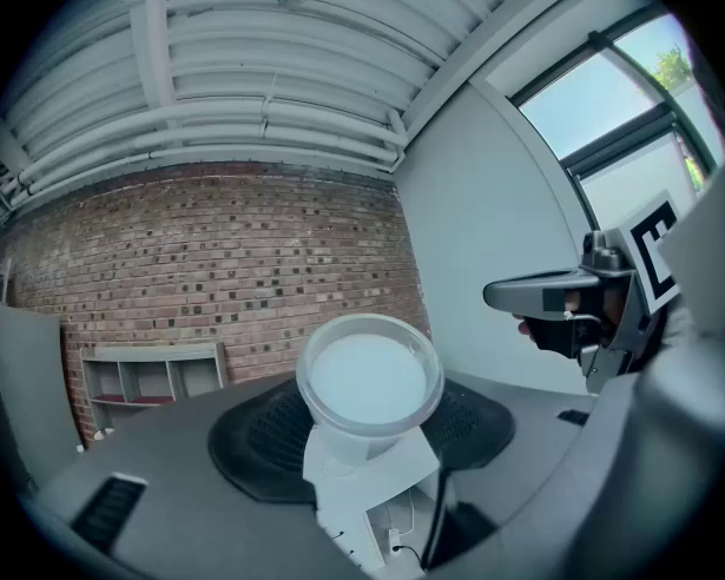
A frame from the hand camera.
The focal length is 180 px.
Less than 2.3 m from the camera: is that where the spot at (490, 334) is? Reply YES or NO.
YES.
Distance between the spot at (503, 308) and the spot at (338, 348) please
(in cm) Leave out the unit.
14.7
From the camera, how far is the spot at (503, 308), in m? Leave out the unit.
0.132
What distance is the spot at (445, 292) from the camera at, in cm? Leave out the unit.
124.2
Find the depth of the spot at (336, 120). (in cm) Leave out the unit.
83.3
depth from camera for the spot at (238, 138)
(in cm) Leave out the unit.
79.1
